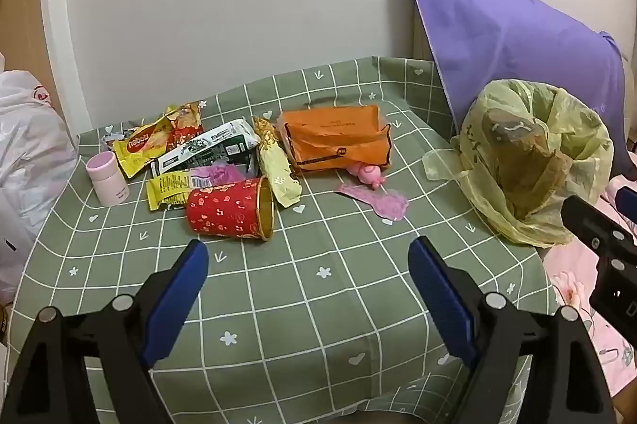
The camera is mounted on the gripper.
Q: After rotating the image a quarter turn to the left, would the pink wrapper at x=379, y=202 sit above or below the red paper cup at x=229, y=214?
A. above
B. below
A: A
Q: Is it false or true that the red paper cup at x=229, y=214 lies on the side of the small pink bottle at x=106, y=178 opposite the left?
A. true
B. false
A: A
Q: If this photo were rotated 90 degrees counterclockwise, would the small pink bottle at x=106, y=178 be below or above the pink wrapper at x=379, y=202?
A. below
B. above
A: A
